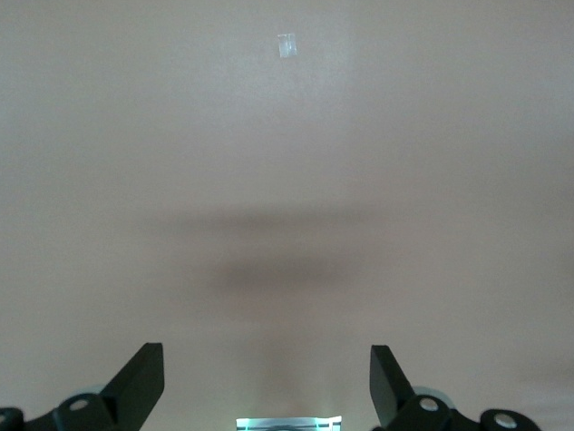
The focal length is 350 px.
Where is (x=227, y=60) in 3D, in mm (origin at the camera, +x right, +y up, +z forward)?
(-86, 222, 504)

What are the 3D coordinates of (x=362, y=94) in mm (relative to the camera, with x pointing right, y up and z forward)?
(111, 178, 520)

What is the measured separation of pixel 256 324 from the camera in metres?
0.606

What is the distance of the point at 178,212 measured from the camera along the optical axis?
555 millimetres

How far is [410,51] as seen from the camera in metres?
0.507

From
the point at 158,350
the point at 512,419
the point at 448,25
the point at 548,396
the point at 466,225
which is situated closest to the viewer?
the point at 512,419

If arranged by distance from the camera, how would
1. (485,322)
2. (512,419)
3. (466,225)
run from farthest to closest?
1. (485,322)
2. (466,225)
3. (512,419)

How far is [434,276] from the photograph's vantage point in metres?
0.593

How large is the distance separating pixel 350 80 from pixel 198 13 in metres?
0.233

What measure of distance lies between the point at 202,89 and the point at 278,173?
16.5 cm

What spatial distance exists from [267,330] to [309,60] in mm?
441

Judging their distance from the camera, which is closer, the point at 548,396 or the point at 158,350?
the point at 158,350

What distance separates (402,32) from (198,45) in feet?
0.956

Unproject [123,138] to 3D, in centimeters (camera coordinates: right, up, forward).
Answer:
(-24.4, 11.5, 52.6)

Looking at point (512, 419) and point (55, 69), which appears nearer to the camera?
point (512, 419)

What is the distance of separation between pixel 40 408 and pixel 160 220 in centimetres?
43.0

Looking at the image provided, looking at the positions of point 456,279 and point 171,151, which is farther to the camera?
point 456,279

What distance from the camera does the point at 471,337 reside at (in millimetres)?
623

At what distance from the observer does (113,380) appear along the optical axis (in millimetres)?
119

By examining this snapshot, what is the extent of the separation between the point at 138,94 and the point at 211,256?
267 millimetres

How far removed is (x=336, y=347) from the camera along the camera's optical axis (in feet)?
2.037

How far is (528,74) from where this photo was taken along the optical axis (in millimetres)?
519

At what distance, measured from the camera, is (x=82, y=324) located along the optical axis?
597 mm
